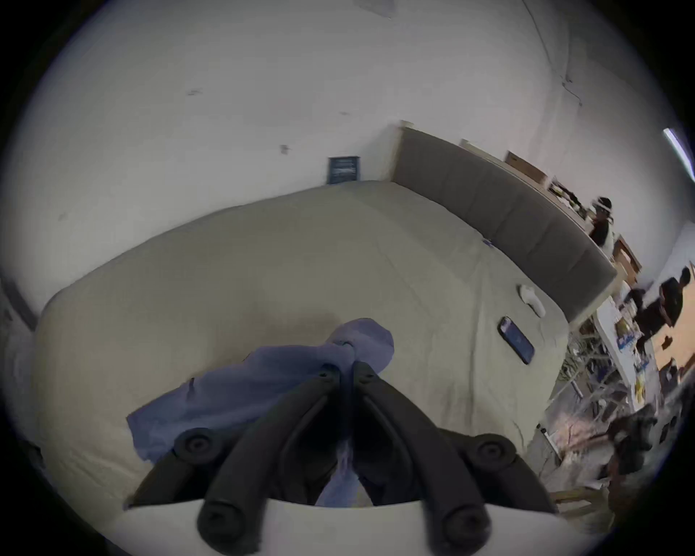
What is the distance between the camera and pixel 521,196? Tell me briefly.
Relative to the camera, pixel 521,196 sits at a depth of 52.3 centimeters.
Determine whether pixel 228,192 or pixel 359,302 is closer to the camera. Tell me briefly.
Of pixel 228,192 and pixel 359,302, nearest the camera position is pixel 359,302.
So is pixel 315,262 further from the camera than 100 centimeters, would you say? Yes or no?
no
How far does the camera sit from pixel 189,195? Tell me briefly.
The range from the camera to pixel 189,195 is 57.5 centimeters.
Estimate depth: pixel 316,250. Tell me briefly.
Relative to the camera, pixel 316,250 sits at a depth of 55.1 centimeters.
